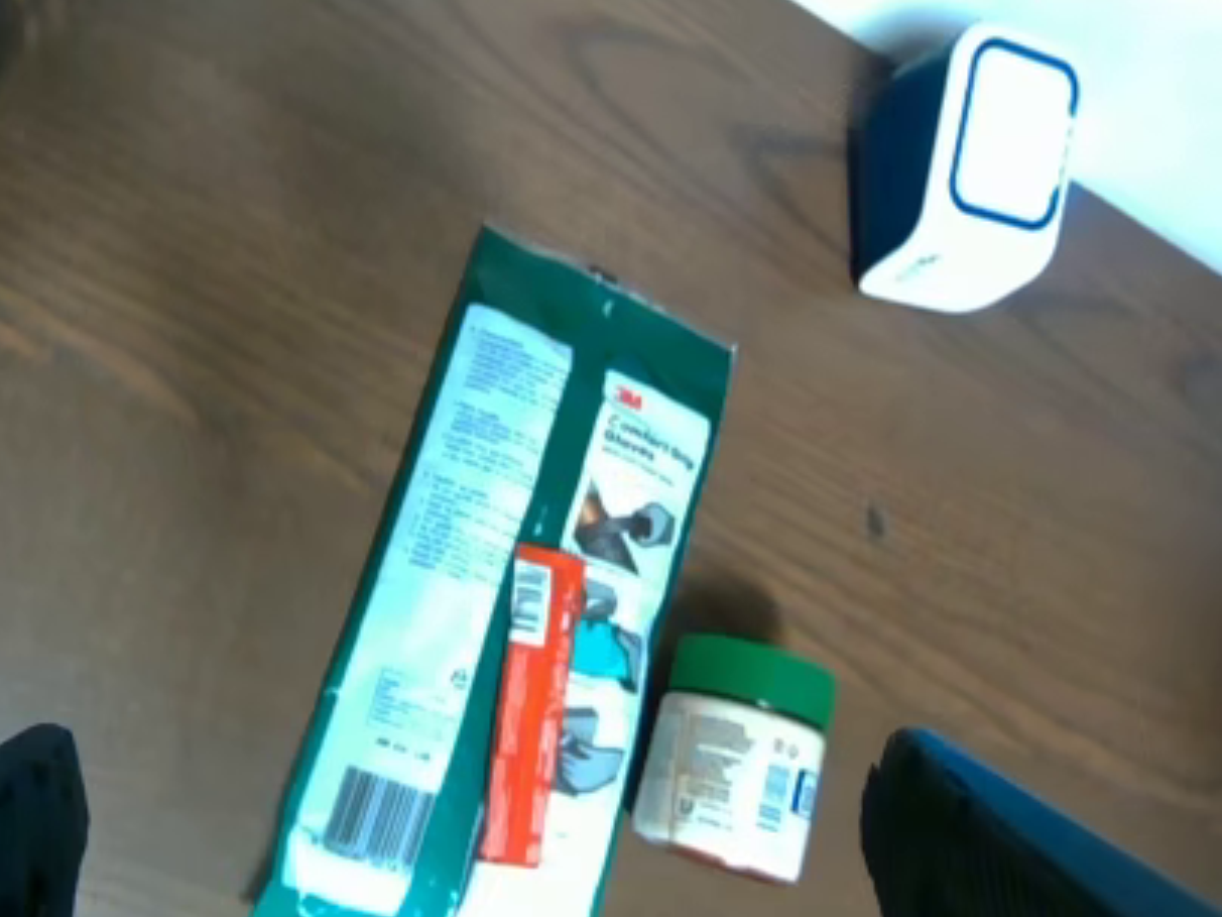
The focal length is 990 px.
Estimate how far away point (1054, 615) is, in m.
0.53
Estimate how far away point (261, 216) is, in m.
0.41
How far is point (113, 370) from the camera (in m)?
0.38
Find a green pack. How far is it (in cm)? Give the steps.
Position in the image: (576, 388)
Opposite edges: (362, 581), (645, 668)
Apparent size = sqrt((645 - 362)^2 + (668 - 581)^2) = 296 px
True size ≈ 12.8 cm
Depth = focal length * true size / apparent size = 990 * 12.8 / 296 = 42.8 cm
